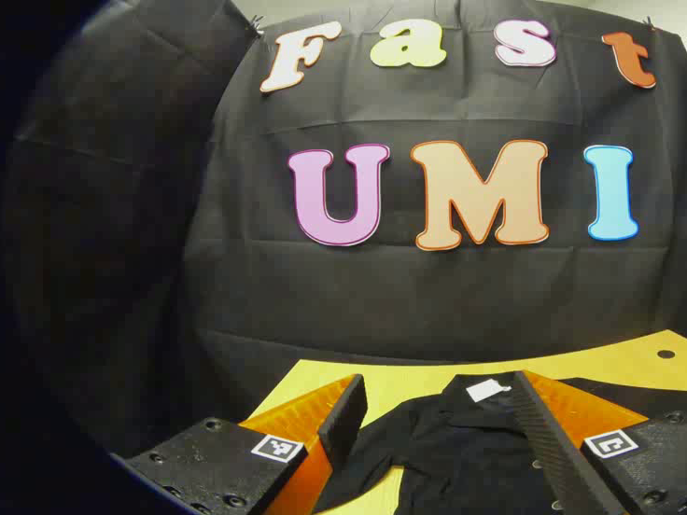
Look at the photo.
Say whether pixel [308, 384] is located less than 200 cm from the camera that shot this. Yes.
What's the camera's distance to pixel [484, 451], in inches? 13.5
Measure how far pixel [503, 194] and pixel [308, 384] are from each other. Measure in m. 0.688
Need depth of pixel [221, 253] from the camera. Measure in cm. 94.7
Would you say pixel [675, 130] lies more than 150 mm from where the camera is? Yes.
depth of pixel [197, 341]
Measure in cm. 93.8
